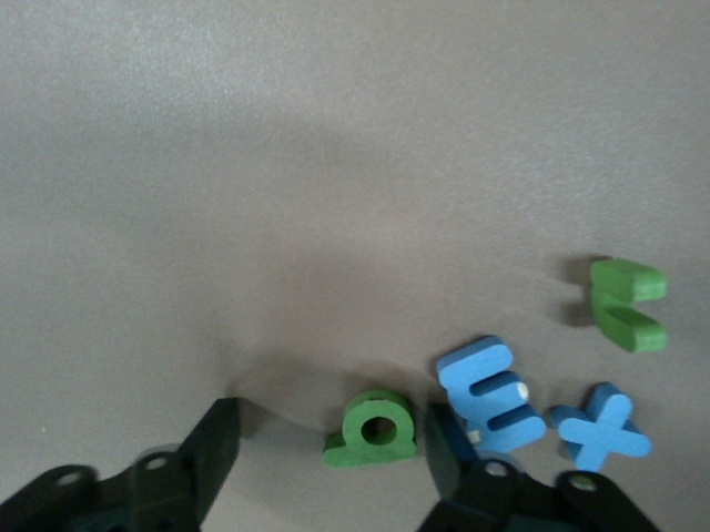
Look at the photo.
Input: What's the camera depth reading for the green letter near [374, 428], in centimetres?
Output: Approximately 14.8 cm.
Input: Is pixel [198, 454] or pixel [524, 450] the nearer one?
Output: Pixel [198, 454].
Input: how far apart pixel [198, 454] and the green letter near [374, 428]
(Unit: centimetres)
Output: Approximately 5.7 cm.
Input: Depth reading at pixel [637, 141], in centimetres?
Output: Approximately 12.4 cm.
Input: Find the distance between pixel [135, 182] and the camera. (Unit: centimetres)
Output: Approximately 13.6 cm.
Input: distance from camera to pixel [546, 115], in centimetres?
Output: Approximately 12.4 cm.
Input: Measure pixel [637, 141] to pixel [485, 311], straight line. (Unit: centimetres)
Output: Approximately 6.7 cm.
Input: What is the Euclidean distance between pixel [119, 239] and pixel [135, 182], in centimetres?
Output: Approximately 2.0 cm.
